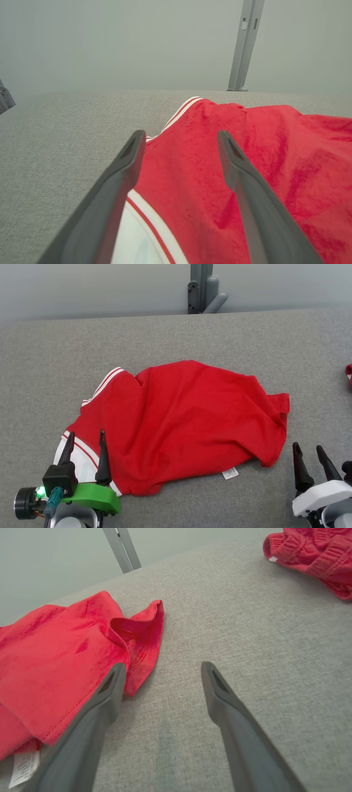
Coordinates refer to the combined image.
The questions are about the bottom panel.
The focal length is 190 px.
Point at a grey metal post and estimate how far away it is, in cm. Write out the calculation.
Position in the image: (119, 541)
Opposite edges: (110, 544), (129, 536)
Size in the image = sqrt((129 - 110)^2 + (544 - 536)^2) = 21 px
True size ≈ 7.2 cm
Depth = focal length * true size / size in the image = 190 * 7.2 / 21 = 65.1 cm
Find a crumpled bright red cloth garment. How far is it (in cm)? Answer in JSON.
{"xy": [25, 661], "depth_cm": 20.8}
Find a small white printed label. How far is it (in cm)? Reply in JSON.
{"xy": [24, 767], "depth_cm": 15.3}
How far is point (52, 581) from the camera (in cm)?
71.3
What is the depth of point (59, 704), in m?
0.146
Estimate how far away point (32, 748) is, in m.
0.160
